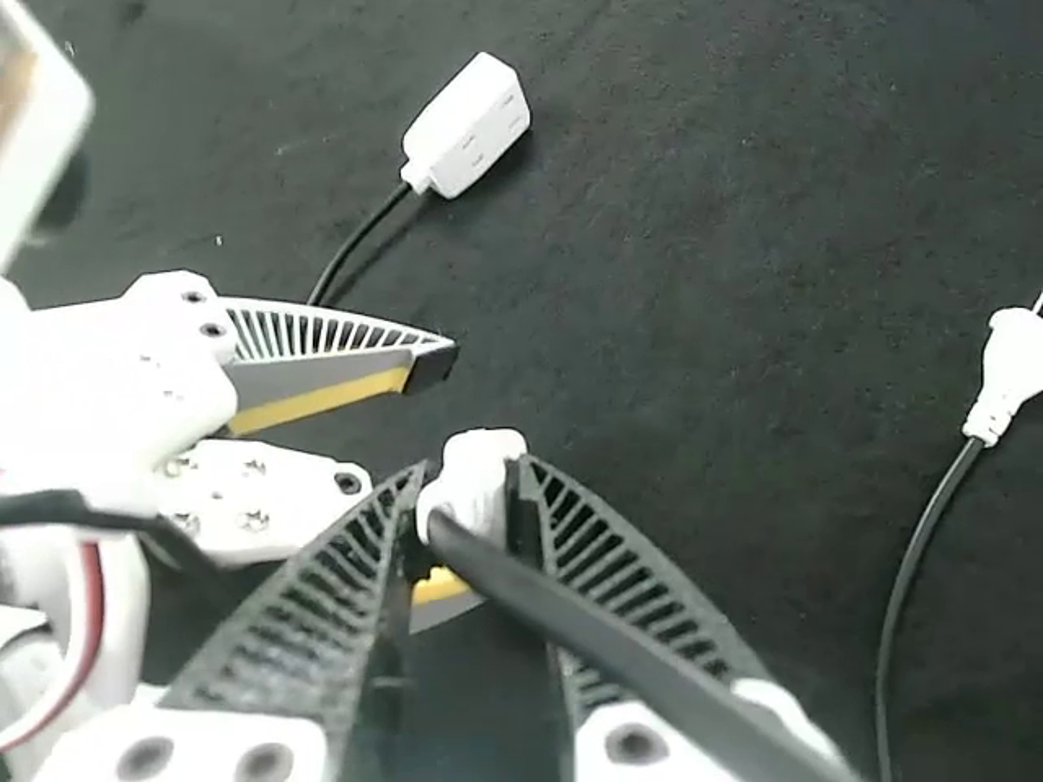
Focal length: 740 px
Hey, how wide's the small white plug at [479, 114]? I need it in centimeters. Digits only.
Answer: 3.3
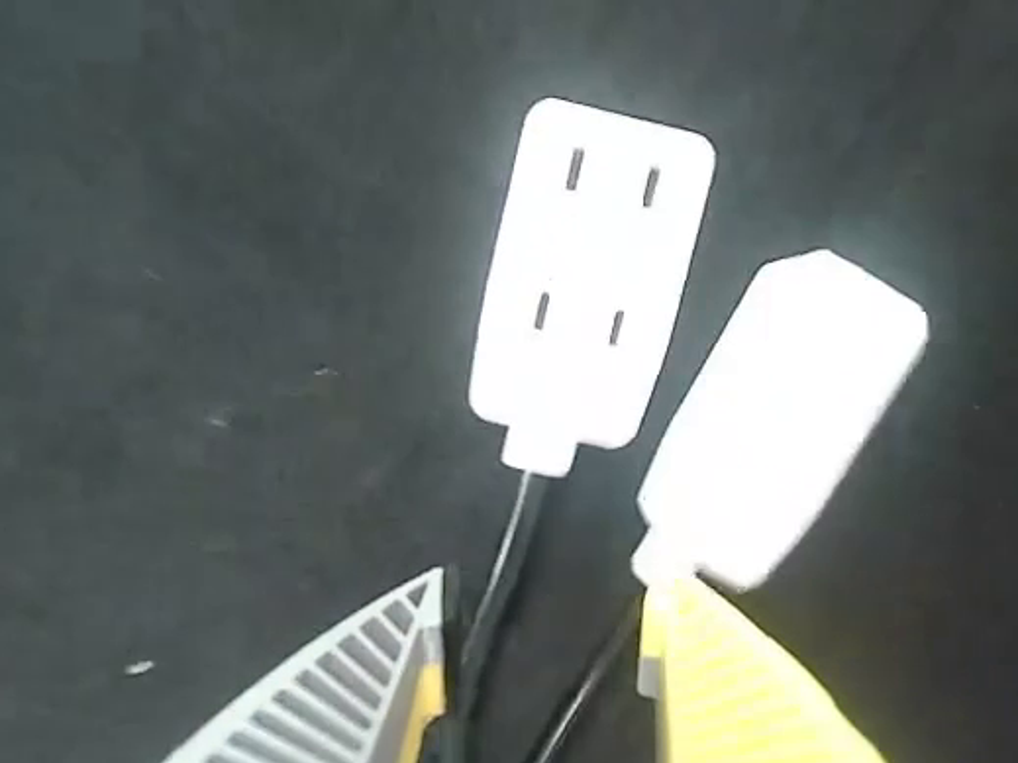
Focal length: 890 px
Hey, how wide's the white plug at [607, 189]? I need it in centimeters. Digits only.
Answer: 3.1
